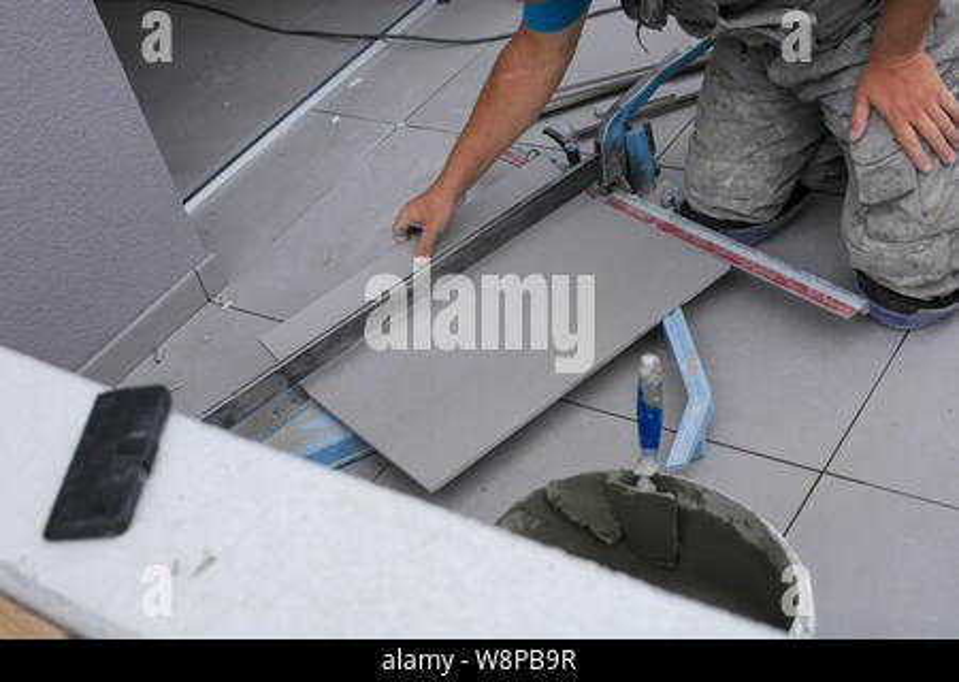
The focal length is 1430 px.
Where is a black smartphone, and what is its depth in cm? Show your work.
Pixel: (109, 463)
Edges: (71, 538), (150, 386)
Apparent span = √((150 − 71)² + (538 − 386)²) = 171 px
Physical span ≈ 13.1 cm
Distance from the camera = focal length × physical span ÷ apparent span = 1430 × 13.1 ÷ 171 = 109.5 cm
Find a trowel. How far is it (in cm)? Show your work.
Pixel: (642, 493)
Edges: (646, 354), (651, 561)
Apparent span = √((651 − 646)² + (561 − 354)²) = 207 px
Physical span ≈ 21.7 cm
Distance from the camera = focal length × physical span ÷ apparent span = 1430 × 21.7 ÷ 207 = 149.9 cm
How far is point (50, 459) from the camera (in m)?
1.11
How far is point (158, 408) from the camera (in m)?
1.12
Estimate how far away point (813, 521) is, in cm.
173.6
